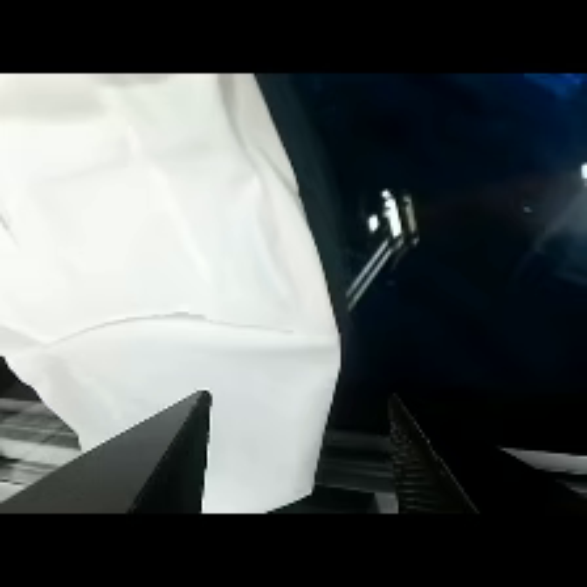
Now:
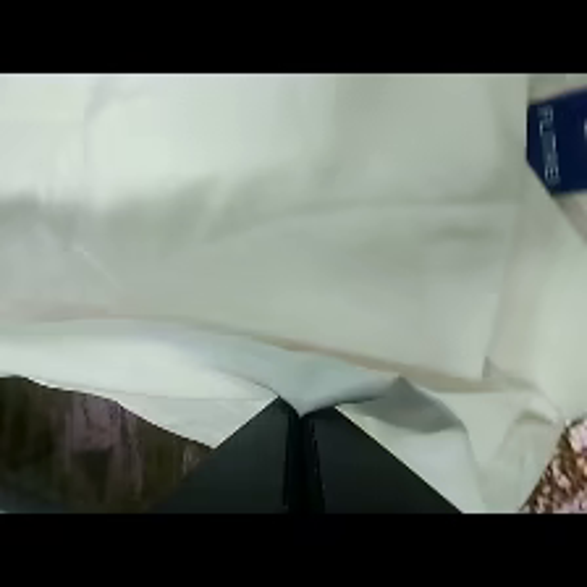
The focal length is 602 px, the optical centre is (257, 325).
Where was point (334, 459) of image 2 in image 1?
on the gripper
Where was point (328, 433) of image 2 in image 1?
on the gripper
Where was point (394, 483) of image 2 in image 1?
on the gripper
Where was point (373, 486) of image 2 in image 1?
on the gripper
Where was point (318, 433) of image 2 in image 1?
on the gripper
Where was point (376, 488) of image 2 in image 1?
on the gripper
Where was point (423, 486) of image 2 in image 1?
on the gripper
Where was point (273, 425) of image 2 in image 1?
on the gripper
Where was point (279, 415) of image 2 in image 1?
on the gripper
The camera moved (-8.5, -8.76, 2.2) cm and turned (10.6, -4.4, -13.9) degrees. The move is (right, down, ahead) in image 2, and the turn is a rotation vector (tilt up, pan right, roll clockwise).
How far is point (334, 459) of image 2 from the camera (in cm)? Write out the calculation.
Match in image 1: it moves with the camera, so can't triangulate
Depth by eye: about 12.6 cm
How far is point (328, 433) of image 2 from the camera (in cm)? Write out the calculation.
Match in image 1: it moves with the camera, so can't triangulate
Depth by eye: about 14.0 cm
